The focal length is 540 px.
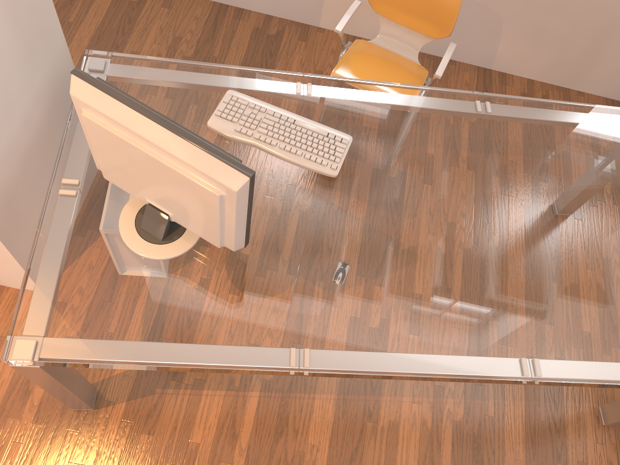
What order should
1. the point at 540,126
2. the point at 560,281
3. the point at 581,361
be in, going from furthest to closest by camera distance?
1. the point at 540,126
2. the point at 560,281
3. the point at 581,361

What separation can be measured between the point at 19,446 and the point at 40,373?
25.8 inches

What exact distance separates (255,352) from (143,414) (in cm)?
84

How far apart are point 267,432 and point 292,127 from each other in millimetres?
1168

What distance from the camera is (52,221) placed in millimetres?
1561

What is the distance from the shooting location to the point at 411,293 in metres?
1.62

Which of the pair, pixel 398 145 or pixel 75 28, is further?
pixel 75 28

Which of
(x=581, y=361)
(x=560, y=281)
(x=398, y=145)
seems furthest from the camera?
(x=398, y=145)

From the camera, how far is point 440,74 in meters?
2.24

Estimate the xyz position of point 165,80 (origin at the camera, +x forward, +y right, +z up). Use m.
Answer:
(1.86, -0.50, 0.53)

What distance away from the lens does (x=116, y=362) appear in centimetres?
141

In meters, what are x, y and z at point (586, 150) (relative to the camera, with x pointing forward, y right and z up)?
(1.99, 1.02, 0.30)

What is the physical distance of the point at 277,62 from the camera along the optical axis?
2987 mm

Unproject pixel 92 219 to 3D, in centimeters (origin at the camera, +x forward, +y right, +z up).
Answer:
(158, -64, 4)

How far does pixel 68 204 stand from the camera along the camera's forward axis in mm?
1592

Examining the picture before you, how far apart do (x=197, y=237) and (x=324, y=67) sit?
1758 millimetres

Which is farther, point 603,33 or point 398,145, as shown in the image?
point 603,33

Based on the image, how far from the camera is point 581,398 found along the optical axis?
2332mm

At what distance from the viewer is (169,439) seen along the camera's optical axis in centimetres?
203

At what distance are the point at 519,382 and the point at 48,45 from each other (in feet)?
6.04

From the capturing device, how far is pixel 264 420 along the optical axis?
6.90 feet

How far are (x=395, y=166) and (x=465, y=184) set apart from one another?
0.25 m

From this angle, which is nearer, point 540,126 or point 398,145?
point 398,145
